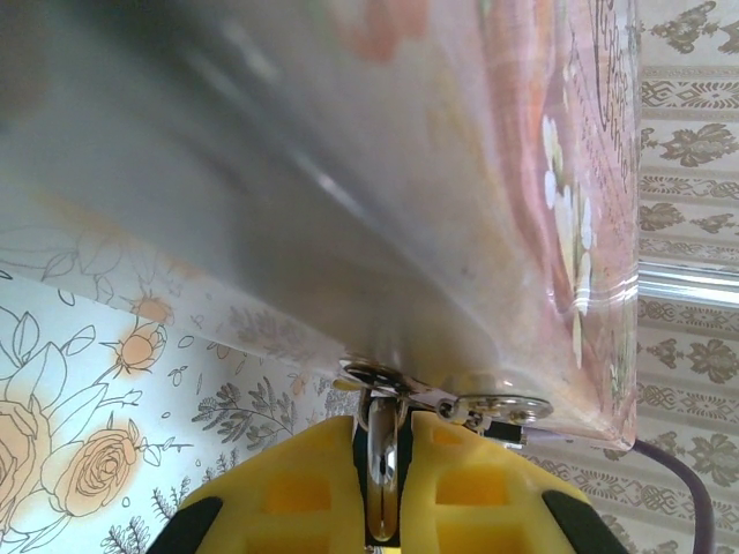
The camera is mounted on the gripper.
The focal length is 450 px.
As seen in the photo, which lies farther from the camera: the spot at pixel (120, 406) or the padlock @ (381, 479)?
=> spot at pixel (120, 406)
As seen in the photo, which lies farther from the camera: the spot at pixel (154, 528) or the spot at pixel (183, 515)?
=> spot at pixel (154, 528)
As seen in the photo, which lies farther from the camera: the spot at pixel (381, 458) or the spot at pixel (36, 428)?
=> spot at pixel (36, 428)
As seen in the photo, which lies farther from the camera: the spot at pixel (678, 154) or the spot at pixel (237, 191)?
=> spot at pixel (678, 154)
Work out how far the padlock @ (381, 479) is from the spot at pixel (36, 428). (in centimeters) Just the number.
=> 10.1
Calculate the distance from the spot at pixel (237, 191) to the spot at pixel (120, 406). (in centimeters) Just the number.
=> 12.8
